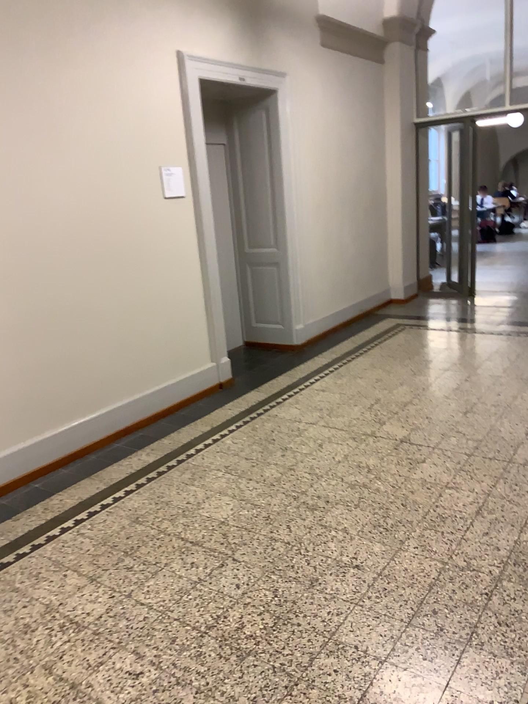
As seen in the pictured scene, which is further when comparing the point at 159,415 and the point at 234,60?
the point at 234,60

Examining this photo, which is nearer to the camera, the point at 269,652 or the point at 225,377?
the point at 269,652

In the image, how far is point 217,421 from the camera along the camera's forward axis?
13.3 feet

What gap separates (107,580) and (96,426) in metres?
1.49

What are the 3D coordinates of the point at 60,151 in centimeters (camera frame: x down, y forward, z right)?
(-113, 342, -118)

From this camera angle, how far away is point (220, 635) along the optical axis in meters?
2.07

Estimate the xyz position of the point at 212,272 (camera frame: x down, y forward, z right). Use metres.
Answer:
(-0.57, 4.62, -0.40)

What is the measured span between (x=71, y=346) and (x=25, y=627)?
179 centimetres

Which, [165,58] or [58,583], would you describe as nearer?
[58,583]

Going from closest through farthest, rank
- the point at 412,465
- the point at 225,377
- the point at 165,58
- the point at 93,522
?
the point at 93,522, the point at 412,465, the point at 165,58, the point at 225,377

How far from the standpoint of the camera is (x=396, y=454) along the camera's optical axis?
11.1 ft

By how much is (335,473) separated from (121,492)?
3.82 ft

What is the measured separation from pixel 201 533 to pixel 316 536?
53 centimetres

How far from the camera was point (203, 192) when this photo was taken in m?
4.45

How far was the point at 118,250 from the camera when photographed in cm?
385

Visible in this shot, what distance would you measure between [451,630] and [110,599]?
1.28 metres

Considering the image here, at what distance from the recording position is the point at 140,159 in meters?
3.93

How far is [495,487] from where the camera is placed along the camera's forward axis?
290 centimetres

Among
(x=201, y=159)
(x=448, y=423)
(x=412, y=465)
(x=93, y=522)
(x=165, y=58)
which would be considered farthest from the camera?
(x=201, y=159)

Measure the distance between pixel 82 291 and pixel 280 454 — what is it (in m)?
1.58

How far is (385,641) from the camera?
1.99 m

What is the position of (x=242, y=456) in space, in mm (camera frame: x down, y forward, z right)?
(668, 3494, -124)

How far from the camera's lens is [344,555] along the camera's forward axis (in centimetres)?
247
